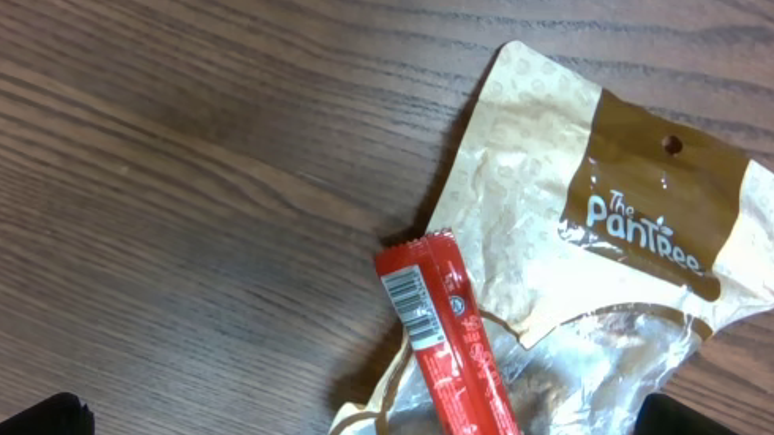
Operator: If the beige snack pouch switched sides relative to the gripper, would it end up on the camera's left?
Robot: yes
Operator: If each half of the frame held a separate inventory, which half's inventory, right or left, would be missing the beige snack pouch?
Robot: left
